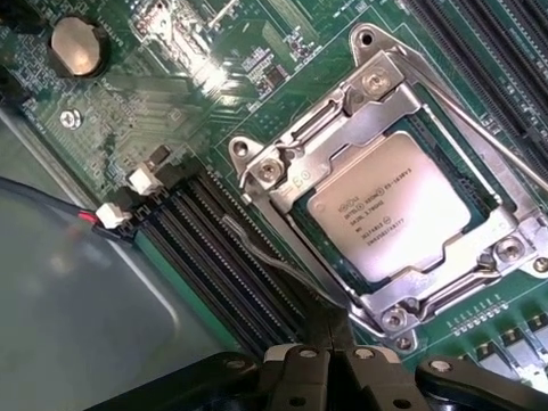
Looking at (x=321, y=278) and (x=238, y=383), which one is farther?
(x=321, y=278)

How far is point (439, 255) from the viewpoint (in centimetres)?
14.8

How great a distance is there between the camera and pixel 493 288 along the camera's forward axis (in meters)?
0.153

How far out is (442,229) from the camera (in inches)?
5.71

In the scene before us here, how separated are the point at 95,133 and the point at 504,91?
147 mm

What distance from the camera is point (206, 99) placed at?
0.530 feet

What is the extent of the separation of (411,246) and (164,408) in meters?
0.096

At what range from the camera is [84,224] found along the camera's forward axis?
0.582 feet

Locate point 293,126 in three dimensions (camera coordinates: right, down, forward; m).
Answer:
(0.007, -0.027, 0.152)

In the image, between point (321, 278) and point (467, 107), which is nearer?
point (467, 107)

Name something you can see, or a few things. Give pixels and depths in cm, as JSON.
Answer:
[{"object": "cpu", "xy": [387, 204], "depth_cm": 14.7}, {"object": "motherboard", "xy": [155, 29], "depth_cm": 15.9}]

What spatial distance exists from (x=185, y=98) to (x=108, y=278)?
7.3 cm

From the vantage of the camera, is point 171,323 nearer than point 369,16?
No

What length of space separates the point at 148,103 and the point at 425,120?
0.099m

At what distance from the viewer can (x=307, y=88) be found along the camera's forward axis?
151mm

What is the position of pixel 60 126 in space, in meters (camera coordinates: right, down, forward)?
(-0.085, -0.031, 0.181)

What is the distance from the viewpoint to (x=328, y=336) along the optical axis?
0.424 ft

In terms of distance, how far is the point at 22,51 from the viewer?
176 mm
